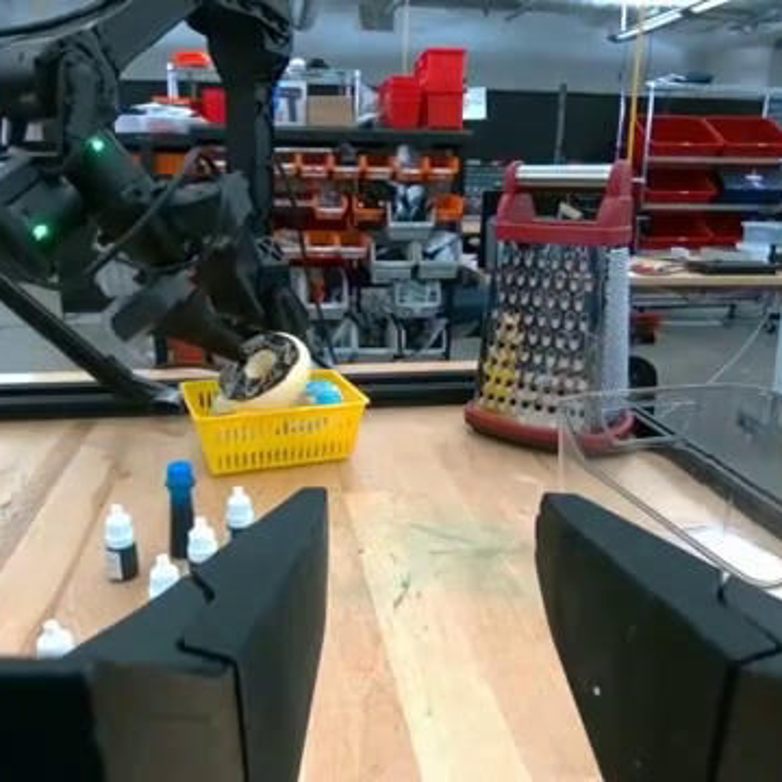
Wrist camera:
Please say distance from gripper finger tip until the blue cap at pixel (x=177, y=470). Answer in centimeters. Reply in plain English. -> That's about 37.2 centimetres.
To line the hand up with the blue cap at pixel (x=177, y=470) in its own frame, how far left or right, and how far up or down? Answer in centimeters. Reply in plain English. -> You'd move 12.8 centimetres to the left and 15.1 centimetres down.
